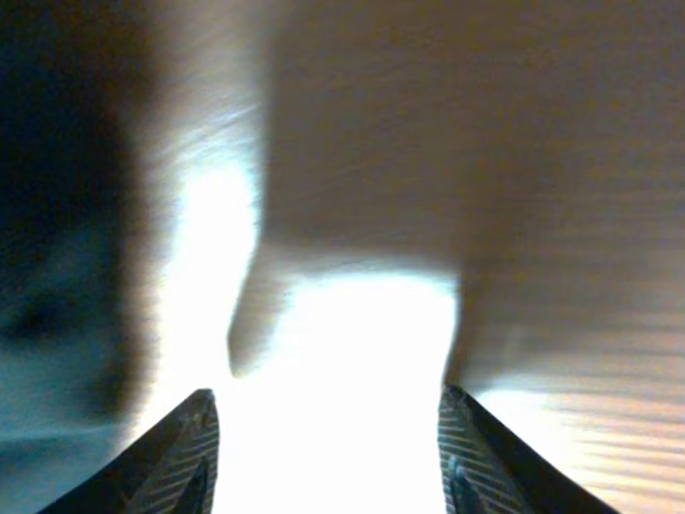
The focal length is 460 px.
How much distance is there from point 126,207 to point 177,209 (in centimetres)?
1.1

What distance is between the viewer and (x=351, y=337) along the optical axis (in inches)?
3.81

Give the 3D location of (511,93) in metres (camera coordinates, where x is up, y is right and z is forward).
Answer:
(0.025, 0.026, 0.073)

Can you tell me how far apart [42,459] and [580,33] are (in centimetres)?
15.9

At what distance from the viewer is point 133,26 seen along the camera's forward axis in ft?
0.246

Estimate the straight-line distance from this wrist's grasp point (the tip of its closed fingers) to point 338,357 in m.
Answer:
0.014

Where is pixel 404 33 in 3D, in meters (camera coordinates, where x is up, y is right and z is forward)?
(0.034, 0.009, 0.071)

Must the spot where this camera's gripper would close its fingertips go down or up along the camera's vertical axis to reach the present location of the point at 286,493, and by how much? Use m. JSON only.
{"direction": "down", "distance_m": 0.028}

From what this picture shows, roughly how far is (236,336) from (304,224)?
3.2cm

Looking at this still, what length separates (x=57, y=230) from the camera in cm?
9.2

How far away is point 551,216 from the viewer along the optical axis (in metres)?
0.080

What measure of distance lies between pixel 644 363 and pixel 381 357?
0.050m

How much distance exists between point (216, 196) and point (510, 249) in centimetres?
5.5

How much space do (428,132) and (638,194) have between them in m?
0.036

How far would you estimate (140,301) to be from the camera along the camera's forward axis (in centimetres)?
9.9

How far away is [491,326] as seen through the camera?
3.58 inches

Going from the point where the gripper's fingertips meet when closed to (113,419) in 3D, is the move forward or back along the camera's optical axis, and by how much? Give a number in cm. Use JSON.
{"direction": "forward", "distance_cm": 2.2}

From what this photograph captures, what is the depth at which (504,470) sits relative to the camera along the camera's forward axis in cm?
6.4

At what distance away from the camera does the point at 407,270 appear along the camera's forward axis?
0.088m

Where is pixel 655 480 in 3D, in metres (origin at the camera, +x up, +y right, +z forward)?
(-0.048, 0.067, 0.101)

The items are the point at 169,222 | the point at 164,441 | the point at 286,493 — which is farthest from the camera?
the point at 286,493

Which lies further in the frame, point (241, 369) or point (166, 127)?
point (241, 369)

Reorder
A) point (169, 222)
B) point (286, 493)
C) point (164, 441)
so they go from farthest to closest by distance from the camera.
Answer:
point (286, 493), point (169, 222), point (164, 441)

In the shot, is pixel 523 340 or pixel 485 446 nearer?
pixel 485 446

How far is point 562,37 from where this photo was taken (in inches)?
2.69

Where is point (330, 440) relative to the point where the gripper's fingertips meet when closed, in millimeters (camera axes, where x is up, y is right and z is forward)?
(-9, 1, 16)

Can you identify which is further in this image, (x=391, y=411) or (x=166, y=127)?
(x=391, y=411)
